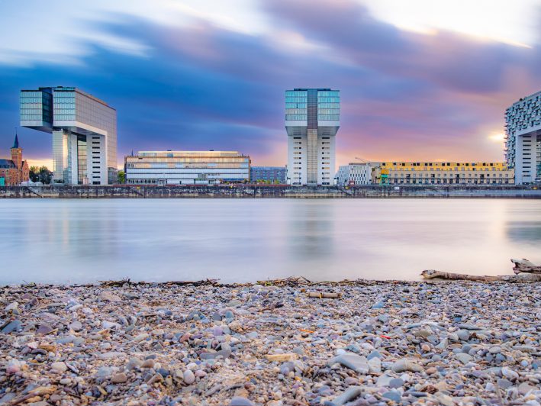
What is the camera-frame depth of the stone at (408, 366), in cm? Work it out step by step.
Edges: (390, 367), (422, 367)
Physical span across the view ≈ 30.9 cm
Span in pixels = 422 - 390 = 32 px
Focal length ≈ 450 px
Depth = focal length · physical span / span in pixels = 450 · 30.9 / 32 = 434.5 cm
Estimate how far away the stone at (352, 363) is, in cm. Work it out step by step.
Edges: (334, 357), (369, 371)
Physical span across the view ≈ 37.1 cm
Span in pixels = √((369 - 334)² + (371 - 357)²) = 38 px
Depth = focal length · physical span / span in pixels = 450 · 37.1 / 38 = 439.3 cm
